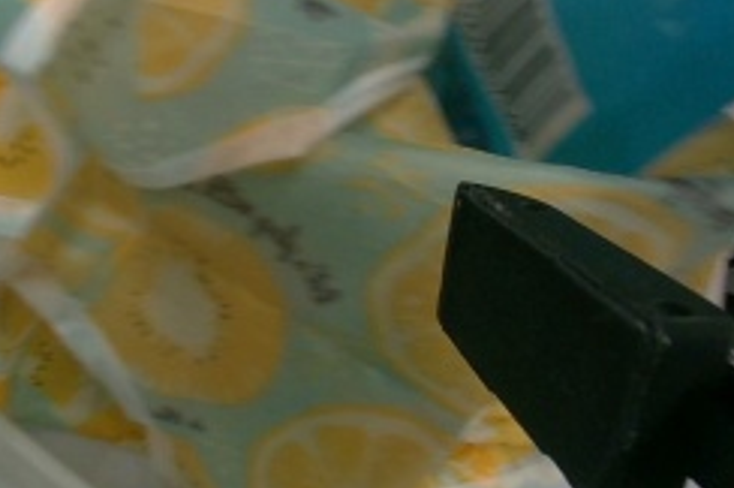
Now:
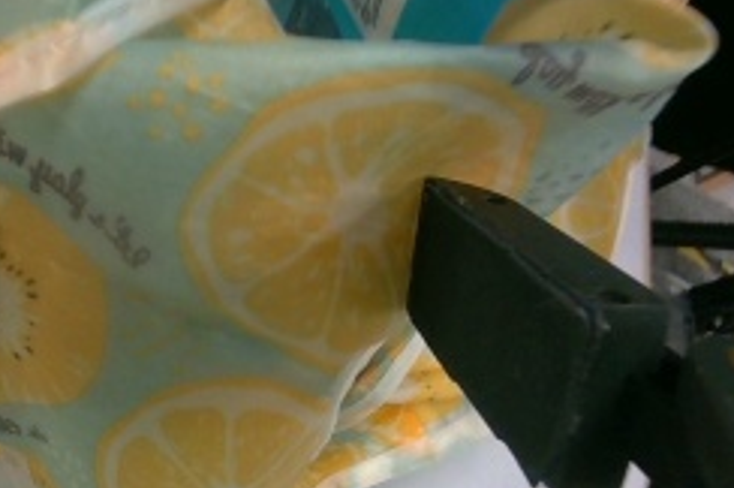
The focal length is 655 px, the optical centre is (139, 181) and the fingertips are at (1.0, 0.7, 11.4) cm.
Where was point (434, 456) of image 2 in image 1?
out of view
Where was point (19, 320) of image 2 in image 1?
[207, 333]
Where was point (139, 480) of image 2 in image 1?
[285, 475]
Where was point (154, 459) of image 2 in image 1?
[302, 460]
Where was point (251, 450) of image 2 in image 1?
[382, 466]
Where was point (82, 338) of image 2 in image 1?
[260, 355]
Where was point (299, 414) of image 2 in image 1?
[427, 444]
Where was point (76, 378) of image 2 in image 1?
[247, 385]
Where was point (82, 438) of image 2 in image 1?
[242, 434]
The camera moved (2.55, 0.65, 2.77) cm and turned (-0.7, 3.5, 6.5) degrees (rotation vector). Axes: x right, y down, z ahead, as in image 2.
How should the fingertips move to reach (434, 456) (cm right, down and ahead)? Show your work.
Same point in image 1: out of view, so can't triangulate
Depth ≈ 21.9 cm
Right of the camera ≈ 10.0 cm
Down from the camera ≈ 9.3 cm
From the fingertips = (right, down, depth) − fingertips = (10.0, 9.3, 21.9) − (1.0, 0.7, 11.4) = (9.0, 8.6, 10.5) cm
Would the fingertips close on that exact spot? no
